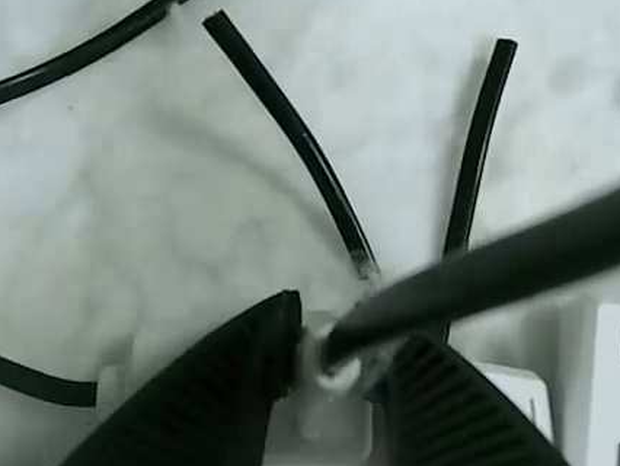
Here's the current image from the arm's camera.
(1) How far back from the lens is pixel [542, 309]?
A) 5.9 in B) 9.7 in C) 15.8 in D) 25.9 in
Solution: A) 5.9 in
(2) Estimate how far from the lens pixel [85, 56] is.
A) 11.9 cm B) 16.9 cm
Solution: B) 16.9 cm
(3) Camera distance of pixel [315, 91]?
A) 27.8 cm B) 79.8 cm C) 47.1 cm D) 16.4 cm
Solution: D) 16.4 cm
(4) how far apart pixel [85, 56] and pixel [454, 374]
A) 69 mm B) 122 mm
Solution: B) 122 mm
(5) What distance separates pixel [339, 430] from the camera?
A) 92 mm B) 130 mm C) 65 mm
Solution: B) 130 mm
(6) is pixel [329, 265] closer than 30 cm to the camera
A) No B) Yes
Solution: B) Yes
